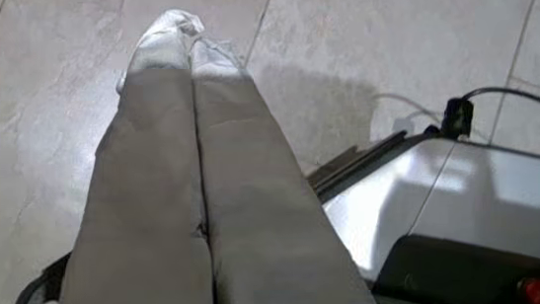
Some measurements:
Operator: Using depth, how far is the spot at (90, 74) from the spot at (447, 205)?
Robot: roughly 47.2 centimetres
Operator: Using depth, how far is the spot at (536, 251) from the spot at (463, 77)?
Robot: roughly 33.6 centimetres
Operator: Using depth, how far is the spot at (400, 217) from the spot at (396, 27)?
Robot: roughly 37.1 centimetres
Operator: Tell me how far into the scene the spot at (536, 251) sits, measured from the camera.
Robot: Roughly 66.2 centimetres.
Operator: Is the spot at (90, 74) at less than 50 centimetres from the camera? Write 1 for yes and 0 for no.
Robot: 0
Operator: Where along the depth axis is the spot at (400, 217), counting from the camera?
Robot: 63.9 centimetres from the camera.
